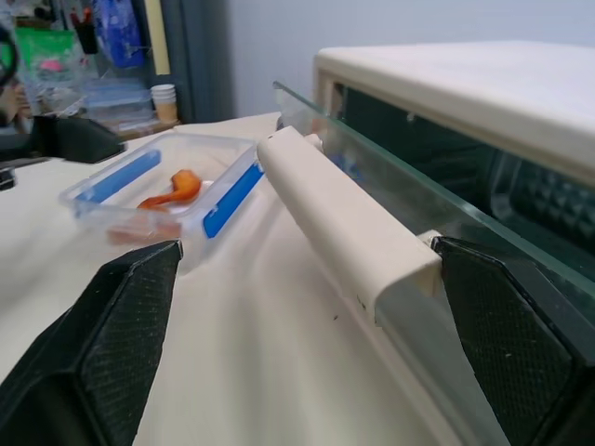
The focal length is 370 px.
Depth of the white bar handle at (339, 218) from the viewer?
Its depth is about 11.5 cm.
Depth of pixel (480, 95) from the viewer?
Its depth is about 14.6 cm.
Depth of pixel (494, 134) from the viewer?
Its depth is about 14.0 cm.
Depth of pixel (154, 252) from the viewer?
Its depth is about 8.5 cm.
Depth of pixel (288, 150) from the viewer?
Its depth is about 16.1 cm.
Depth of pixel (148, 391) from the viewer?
Its depth is about 7.8 cm.
